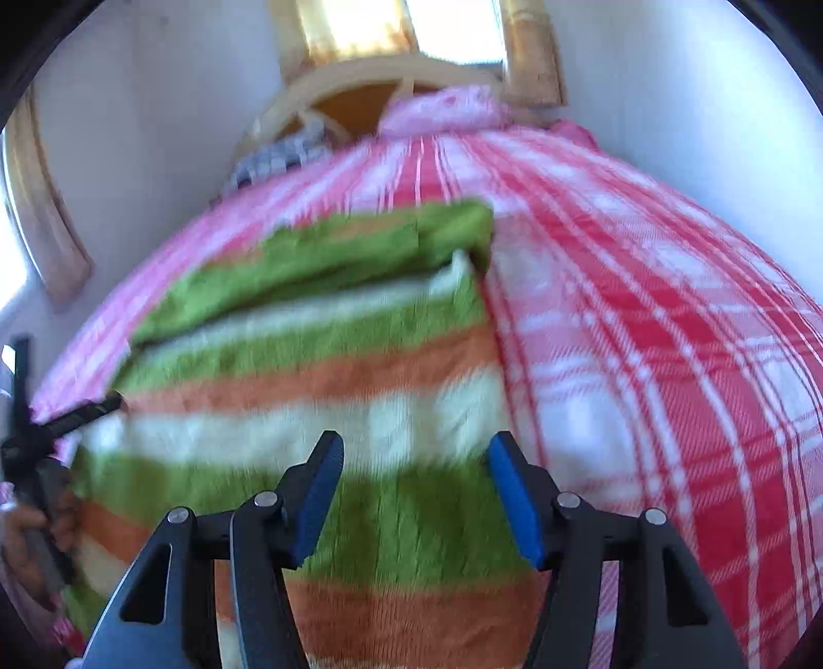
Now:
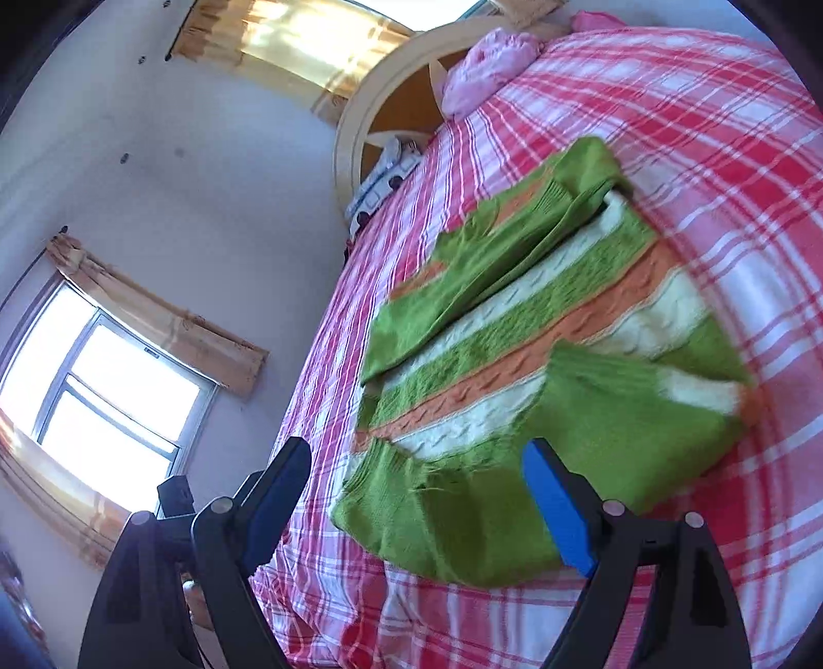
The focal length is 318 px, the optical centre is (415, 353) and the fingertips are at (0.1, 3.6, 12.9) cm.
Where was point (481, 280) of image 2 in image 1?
[274, 283]
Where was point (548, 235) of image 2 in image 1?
[364, 266]
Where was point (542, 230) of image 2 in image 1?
[364, 261]
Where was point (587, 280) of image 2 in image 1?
[375, 332]
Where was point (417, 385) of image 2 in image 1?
[166, 368]
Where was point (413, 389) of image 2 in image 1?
[162, 371]
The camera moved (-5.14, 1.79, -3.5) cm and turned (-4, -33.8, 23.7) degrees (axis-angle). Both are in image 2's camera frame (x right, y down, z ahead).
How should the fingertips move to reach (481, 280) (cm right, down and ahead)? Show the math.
In image 1: (274, 283)
Lens distortion: too large to triangulate
Estimated depth ≈ 31.7 cm
Right of the camera ≈ 6.9 cm
Down from the camera ≈ -7.6 cm
Offset = (right, down, depth) - fingertips = (6.9, -7.6, 31.7) - (0.1, 3.6, 12.9) = (6.8, -11.2, 18.8) cm
Would the fingertips close on that exact spot? no
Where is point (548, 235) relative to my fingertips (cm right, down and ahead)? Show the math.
In image 1: (364, 266)
Lens distortion: too large to triangulate
Estimated depth ≈ 25.5 cm
Right of the camera ≈ 12.1 cm
Down from the camera ≈ -10.7 cm
Offset = (right, down, depth) - fingertips = (12.1, -10.7, 25.5) - (0.1, 3.6, 12.9) = (12.0, -14.3, 12.6) cm
Would the fingertips close on that exact spot? no
